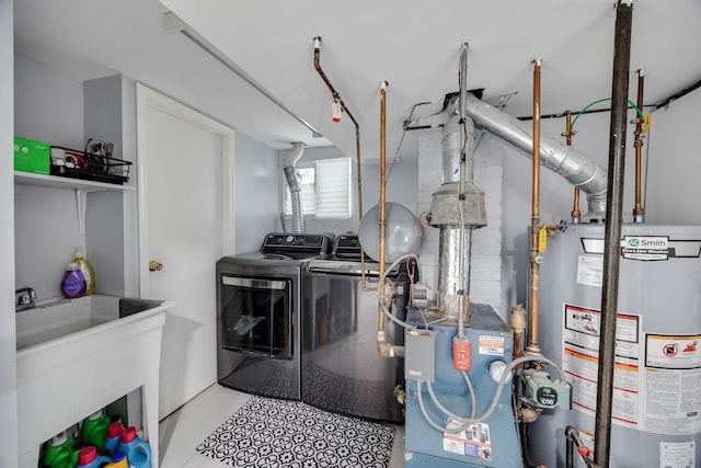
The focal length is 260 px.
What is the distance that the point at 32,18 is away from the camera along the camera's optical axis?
1092 millimetres

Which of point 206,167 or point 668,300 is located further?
point 206,167

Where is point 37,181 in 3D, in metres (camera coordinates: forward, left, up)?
(1.22, 1.45, 0.24)

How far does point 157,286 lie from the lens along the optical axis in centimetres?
177

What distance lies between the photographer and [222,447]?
5.14 ft

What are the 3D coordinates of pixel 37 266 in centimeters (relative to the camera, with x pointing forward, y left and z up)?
(137, 162, -17)

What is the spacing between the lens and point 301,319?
1.93 metres

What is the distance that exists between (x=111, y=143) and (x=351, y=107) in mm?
1401

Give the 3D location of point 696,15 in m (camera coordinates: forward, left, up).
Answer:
(0.79, -1.04, 0.65)

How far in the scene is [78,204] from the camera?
154cm

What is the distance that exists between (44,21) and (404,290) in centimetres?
216

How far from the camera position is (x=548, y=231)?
1.11m

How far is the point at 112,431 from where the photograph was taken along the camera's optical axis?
4.23 feet

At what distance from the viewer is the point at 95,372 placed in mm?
1138

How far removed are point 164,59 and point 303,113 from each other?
752 mm

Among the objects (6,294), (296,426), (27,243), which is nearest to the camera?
(6,294)

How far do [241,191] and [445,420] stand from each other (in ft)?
7.39

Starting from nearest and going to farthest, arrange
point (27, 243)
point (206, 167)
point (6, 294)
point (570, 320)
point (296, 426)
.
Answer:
point (6, 294)
point (570, 320)
point (27, 243)
point (296, 426)
point (206, 167)

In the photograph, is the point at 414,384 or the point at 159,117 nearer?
the point at 414,384

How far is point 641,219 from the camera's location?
1.09 meters

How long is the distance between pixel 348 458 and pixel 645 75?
92.4 inches

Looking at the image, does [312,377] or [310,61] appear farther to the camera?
[312,377]

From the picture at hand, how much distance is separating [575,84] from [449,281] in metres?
1.05
